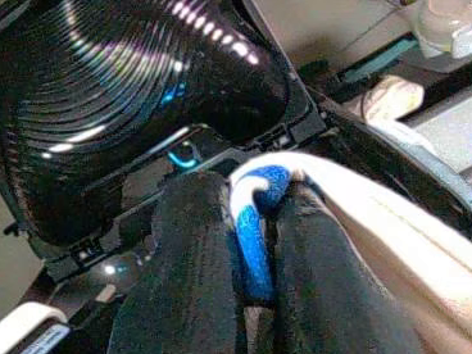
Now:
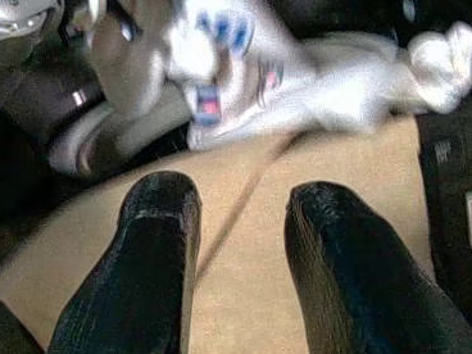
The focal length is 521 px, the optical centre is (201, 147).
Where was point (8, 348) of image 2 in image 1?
out of view
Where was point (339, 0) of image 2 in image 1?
hidden
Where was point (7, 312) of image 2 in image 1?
out of view
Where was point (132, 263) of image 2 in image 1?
on the gripper
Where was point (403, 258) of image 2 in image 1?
on the gripper
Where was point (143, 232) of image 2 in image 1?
on the gripper
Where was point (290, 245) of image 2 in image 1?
on the gripper
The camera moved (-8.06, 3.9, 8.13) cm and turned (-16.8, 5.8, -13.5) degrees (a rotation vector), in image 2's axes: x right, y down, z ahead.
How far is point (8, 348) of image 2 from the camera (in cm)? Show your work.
In image 1: out of view, so can't triangulate
Depth ≈ 43.6 cm
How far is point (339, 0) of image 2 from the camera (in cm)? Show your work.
In image 1: hidden, so can't triangulate
Depth ≈ 60.2 cm
